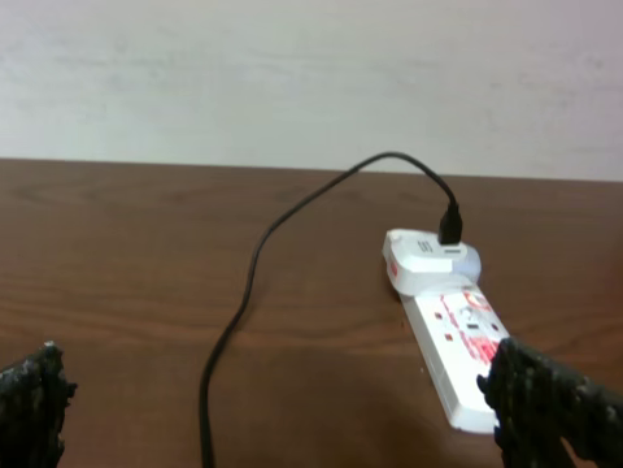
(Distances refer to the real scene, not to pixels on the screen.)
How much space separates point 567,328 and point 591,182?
354mm

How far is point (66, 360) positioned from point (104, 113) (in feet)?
1.24

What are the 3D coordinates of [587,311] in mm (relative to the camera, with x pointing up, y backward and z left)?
(-66, -385, -236)

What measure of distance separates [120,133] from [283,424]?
46.7 centimetres

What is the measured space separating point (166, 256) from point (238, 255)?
70 millimetres

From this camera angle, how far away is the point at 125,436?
245 mm

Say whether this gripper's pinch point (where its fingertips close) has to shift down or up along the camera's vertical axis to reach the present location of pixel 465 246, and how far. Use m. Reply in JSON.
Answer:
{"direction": "up", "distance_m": 0.024}

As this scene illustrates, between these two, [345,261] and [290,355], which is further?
[345,261]

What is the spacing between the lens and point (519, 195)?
1.885ft

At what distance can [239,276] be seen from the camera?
15.23 inches

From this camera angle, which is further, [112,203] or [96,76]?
[96,76]

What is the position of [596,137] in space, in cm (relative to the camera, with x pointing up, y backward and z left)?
(13.5, -62.4, -39.4)

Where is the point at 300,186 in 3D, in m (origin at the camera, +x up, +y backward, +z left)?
(0.063, -0.560, 0.016)

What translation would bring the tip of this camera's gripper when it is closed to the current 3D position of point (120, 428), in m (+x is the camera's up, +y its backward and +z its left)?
(-0.086, -0.155, 0.108)

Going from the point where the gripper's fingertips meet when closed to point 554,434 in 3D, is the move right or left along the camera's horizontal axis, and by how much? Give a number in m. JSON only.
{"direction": "right", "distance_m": 0.051}

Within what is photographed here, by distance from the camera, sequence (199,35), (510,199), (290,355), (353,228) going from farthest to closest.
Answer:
(510,199) > (199,35) > (353,228) > (290,355)

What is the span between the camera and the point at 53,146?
1.839ft

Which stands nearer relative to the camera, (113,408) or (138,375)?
(113,408)

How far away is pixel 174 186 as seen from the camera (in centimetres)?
53.6

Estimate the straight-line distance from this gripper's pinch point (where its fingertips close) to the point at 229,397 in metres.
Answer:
0.20

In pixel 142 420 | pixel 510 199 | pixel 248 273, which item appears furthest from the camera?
pixel 510 199

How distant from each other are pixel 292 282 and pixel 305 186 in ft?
0.68

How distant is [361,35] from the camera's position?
532mm

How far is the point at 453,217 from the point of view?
0.34 metres

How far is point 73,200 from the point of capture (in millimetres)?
484

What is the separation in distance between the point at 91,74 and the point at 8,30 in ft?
0.35

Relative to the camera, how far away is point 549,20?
540 mm
